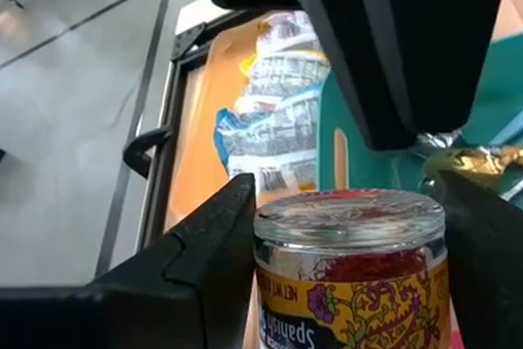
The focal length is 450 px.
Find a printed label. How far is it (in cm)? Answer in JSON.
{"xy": [381, 319], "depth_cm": 7.6}
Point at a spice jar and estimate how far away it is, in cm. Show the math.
Position in the image: (349, 242)
Opposite edges: (258, 273), (445, 273)
Apparent size = 445 − 258 = 187 px
Actual size ≈ 3.5 cm
Distance from the camera = focal length × actual size / apparent size = 450 × 3.5 / 187 = 8.4 cm
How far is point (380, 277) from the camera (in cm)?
7.7
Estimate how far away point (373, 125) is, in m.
0.10
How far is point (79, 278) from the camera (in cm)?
187.4
